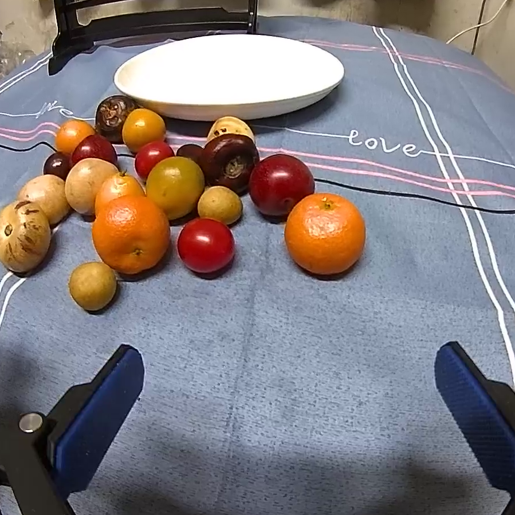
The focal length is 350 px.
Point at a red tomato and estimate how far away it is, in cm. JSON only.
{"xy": [203, 243], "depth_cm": 18.1}
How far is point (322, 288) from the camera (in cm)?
19.3
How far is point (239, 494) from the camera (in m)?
0.115
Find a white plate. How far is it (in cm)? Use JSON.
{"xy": [207, 77], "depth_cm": 37.9}
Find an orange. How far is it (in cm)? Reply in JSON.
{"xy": [324, 230], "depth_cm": 18.2}
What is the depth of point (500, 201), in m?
0.251
